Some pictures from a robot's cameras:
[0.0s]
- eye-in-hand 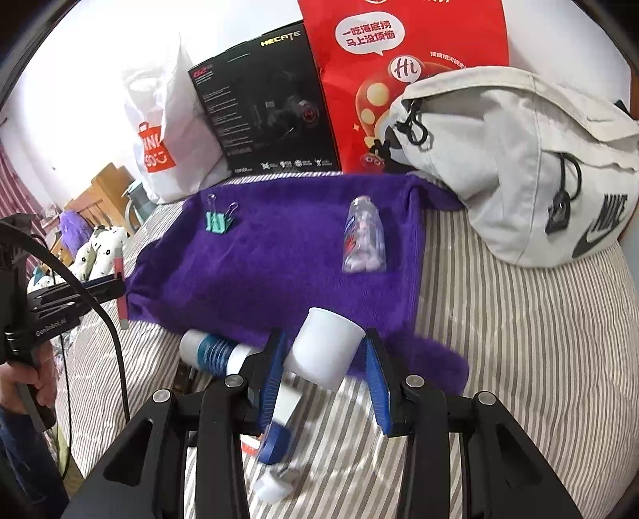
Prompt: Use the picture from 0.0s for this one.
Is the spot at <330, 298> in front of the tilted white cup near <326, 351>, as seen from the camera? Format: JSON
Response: {"answer": false}

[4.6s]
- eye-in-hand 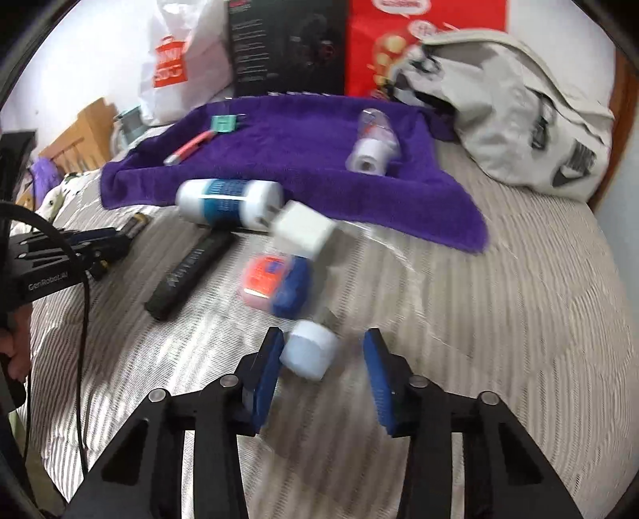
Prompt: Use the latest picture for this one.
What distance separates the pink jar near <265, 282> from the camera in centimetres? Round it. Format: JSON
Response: {"answer_cm": 13}

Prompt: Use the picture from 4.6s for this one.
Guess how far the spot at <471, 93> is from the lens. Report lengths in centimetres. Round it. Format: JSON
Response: {"answer_cm": 18}

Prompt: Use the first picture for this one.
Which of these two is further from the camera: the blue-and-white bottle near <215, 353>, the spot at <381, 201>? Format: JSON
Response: {"answer": "spot at <381, 201>"}

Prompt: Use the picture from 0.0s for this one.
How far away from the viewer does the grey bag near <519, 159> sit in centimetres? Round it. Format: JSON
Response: {"answer_cm": 12}

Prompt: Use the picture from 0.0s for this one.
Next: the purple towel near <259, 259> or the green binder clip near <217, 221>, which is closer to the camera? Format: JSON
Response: {"answer": "purple towel"}

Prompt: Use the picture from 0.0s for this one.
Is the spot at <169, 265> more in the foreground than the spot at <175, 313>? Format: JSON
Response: {"answer": false}

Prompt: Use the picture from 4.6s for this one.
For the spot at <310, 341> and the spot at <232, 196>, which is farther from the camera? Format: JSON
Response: {"answer": "spot at <232, 196>"}

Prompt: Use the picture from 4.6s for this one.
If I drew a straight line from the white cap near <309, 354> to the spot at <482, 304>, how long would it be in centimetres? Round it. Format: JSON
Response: {"answer_cm": 11}

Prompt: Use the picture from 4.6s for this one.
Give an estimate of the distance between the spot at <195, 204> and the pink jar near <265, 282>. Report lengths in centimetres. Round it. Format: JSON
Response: {"answer_cm": 9}

